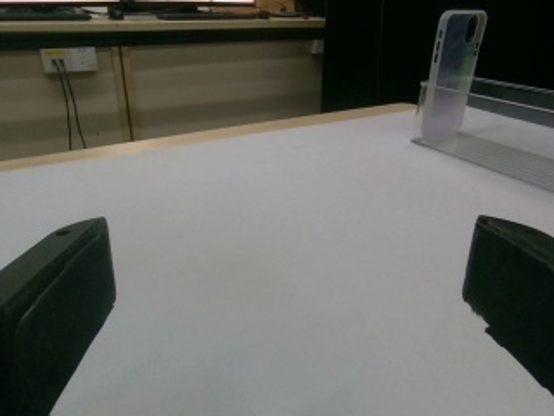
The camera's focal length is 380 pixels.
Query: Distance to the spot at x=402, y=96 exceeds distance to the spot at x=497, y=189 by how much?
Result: 938 millimetres
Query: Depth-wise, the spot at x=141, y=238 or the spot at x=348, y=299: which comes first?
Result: the spot at x=348, y=299
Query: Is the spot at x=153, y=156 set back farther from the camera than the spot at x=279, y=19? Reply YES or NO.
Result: NO
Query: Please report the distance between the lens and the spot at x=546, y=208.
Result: 347 millimetres
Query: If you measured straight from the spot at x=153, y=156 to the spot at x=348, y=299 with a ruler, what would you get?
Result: 262 millimetres
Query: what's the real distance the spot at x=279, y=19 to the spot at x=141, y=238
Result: 1509 millimetres
